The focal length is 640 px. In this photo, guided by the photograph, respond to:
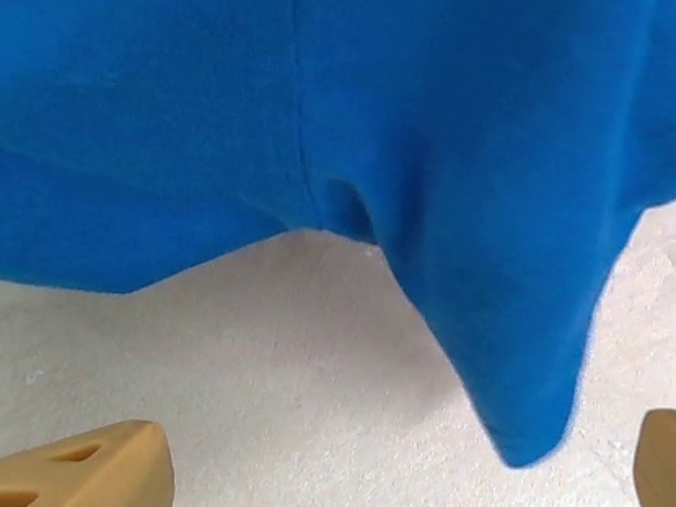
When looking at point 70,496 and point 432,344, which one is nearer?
point 70,496

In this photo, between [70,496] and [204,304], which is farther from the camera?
[204,304]

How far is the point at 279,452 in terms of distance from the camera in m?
0.220

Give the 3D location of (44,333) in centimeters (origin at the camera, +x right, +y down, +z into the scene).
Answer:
(-9.7, 2.6, 22.1)

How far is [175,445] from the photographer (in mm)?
216

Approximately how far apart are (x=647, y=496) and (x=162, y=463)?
0.071 m

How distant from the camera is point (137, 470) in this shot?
0.293 ft

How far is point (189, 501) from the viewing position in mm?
211

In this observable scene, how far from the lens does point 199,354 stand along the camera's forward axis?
226mm

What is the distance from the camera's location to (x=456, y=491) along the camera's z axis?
22.4cm

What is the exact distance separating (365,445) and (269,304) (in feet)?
0.197

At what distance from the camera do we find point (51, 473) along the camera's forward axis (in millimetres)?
79

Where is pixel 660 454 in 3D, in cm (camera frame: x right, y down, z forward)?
(4.4, 2.7, 8.5)

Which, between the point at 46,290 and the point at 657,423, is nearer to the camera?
the point at 657,423

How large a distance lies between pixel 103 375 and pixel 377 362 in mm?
93

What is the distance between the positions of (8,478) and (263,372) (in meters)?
0.149

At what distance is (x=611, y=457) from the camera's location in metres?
0.235
